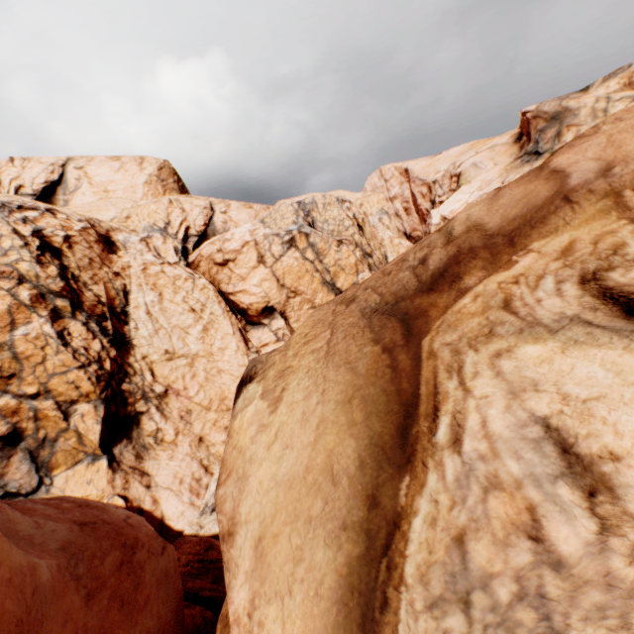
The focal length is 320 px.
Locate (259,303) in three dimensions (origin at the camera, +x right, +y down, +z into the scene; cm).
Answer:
(-565, -130, 3092)

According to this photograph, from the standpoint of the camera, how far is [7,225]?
1925 centimetres

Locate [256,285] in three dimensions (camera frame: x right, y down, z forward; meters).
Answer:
(-6.01, -3.08, 31.27)

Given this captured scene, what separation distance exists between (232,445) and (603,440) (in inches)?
155

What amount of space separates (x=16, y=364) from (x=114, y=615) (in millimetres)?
18739

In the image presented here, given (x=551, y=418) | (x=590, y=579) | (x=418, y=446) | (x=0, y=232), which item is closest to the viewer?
(x=590, y=579)

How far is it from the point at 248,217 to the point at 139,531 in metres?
35.2

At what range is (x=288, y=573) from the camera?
9.09 feet

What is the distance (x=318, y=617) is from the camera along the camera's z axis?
249cm

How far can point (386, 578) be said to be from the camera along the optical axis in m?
2.49

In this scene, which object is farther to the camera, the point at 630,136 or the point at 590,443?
the point at 630,136

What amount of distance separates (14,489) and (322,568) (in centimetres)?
2414

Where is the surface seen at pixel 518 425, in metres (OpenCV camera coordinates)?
(1.85, 0.99, 2.90)

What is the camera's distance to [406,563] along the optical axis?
8.28 feet

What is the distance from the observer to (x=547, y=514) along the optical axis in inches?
87.8

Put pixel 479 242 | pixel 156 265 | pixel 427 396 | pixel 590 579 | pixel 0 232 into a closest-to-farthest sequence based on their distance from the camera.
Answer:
pixel 590 579 → pixel 427 396 → pixel 479 242 → pixel 0 232 → pixel 156 265

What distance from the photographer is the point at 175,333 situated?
2623cm

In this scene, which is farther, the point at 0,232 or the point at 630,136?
the point at 0,232

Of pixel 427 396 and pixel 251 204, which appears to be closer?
pixel 427 396

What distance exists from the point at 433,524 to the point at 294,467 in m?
1.46

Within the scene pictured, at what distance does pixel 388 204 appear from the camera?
161 feet

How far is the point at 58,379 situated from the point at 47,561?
1828 centimetres

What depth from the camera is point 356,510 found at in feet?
9.52
